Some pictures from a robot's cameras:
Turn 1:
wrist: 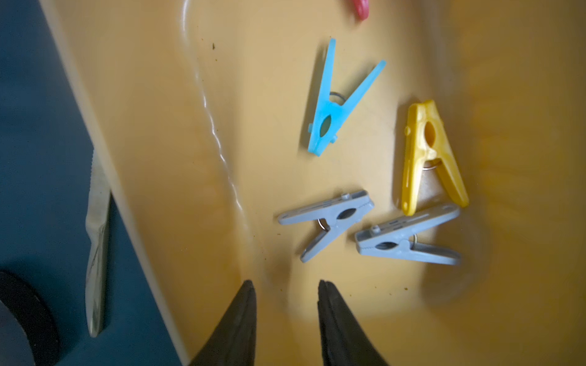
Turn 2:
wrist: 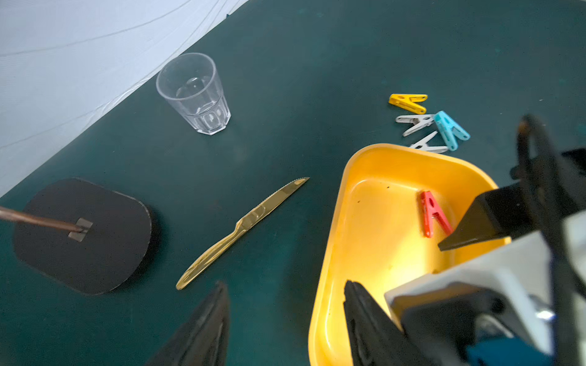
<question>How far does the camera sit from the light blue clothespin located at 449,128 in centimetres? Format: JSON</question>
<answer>{"value_cm": 30.4}</answer>
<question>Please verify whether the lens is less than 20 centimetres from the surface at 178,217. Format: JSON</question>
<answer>{"value": false}</answer>
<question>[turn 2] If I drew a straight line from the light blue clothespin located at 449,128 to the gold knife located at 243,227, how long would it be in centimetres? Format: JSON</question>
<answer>{"value_cm": 32.6}</answer>
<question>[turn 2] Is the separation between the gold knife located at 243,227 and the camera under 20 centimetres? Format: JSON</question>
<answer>{"value": false}</answer>
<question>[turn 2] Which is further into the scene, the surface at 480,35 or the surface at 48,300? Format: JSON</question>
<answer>{"value": "surface at 480,35"}</answer>
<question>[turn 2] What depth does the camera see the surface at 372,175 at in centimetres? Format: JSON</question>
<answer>{"value_cm": 28.7}</answer>
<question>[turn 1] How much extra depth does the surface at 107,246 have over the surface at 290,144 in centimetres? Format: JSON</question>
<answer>{"value_cm": 4.4}</answer>
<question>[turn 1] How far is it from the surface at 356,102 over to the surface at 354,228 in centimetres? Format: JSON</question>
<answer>{"value_cm": 7.0}</answer>
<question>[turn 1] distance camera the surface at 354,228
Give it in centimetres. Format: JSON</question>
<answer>{"value_cm": 13.0}</answer>
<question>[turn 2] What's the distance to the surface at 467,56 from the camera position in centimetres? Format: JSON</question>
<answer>{"value_cm": 36.5}</answer>
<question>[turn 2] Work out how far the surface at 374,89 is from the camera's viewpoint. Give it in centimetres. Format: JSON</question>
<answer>{"value_cm": 35.3}</answer>
